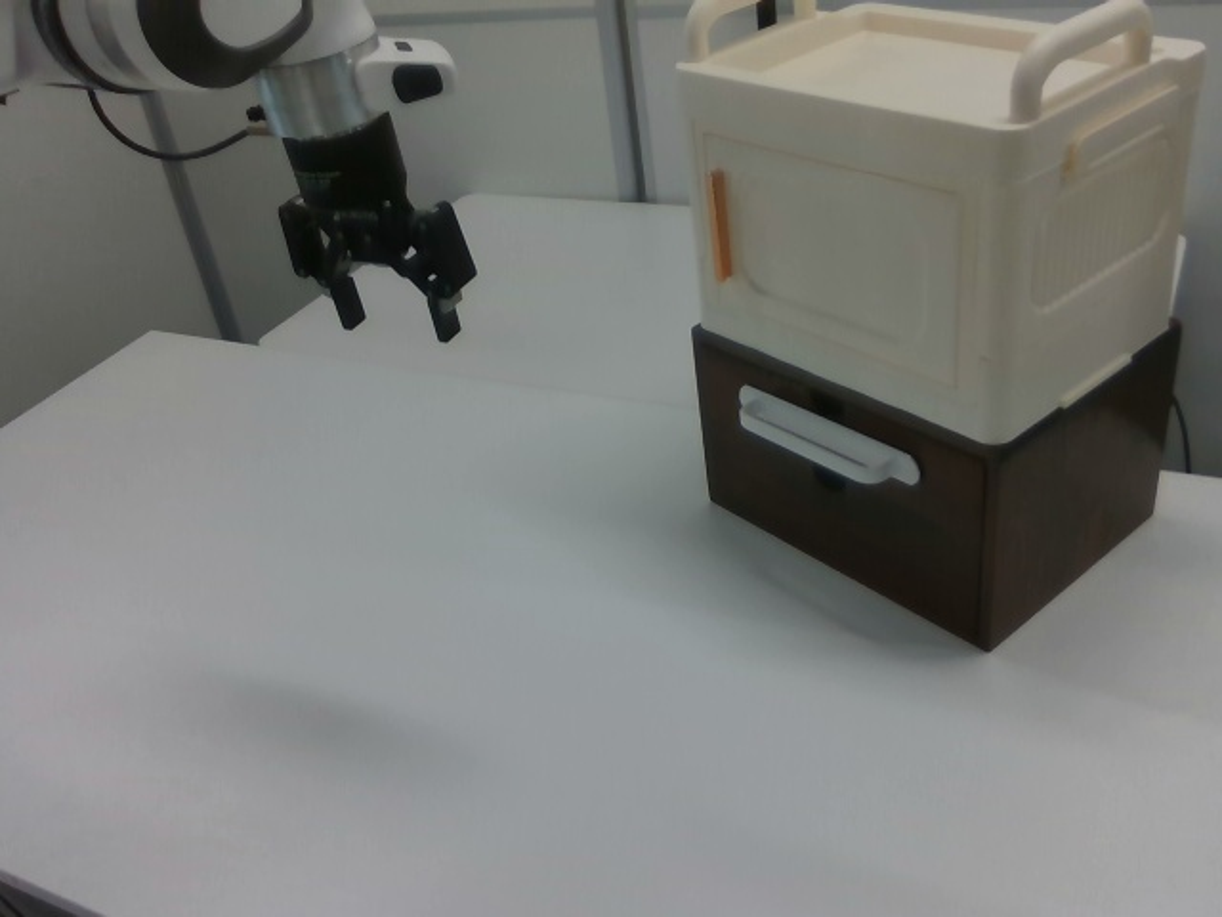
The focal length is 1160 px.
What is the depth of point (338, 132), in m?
0.77
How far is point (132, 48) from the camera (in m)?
0.65
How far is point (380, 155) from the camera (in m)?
0.79
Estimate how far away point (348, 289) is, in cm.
89.4
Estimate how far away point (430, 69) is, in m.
0.77
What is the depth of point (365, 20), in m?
0.75
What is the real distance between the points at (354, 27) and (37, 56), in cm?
18.8
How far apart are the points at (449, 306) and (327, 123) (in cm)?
15.7
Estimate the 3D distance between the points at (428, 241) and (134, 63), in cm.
21.7
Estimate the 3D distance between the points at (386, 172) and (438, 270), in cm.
7.4
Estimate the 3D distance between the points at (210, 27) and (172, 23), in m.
0.02
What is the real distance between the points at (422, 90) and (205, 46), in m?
0.16
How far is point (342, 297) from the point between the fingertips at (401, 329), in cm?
5.2
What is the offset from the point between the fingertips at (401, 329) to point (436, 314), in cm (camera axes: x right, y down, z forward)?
3.3, -0.6, -4.4
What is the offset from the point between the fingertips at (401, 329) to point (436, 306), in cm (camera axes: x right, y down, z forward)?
3.3, -1.2, -4.6
